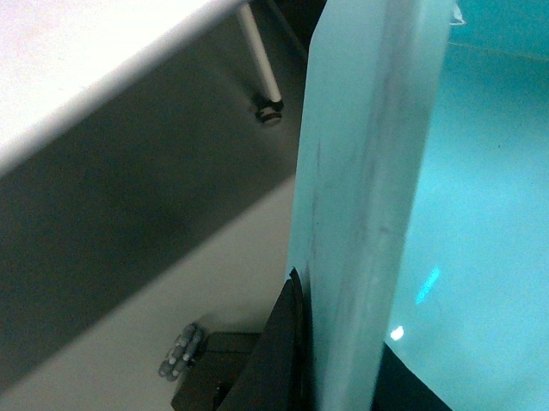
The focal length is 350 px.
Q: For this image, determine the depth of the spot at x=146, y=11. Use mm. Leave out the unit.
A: 281
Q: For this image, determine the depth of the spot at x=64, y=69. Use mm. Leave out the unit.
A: 278
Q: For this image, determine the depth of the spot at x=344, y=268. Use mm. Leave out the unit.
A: 64
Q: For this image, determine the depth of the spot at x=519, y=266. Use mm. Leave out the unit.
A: 151
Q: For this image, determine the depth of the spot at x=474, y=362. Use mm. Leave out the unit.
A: 153
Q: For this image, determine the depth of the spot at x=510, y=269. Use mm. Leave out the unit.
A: 151
